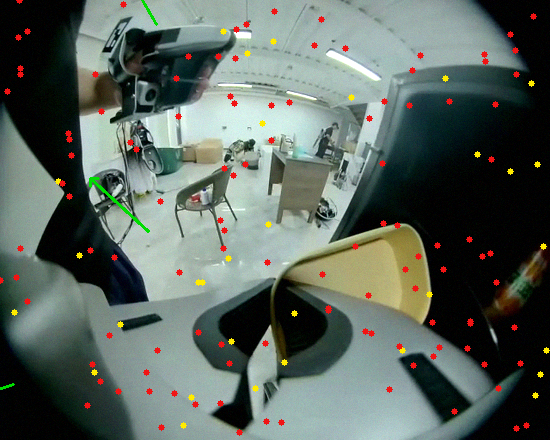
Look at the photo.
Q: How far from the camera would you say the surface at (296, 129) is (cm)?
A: 494
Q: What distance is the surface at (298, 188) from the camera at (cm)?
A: 127
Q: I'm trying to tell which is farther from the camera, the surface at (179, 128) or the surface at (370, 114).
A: surface at (179, 128)
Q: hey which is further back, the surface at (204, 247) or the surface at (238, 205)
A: surface at (238, 205)
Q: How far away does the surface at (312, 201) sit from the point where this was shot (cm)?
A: 140
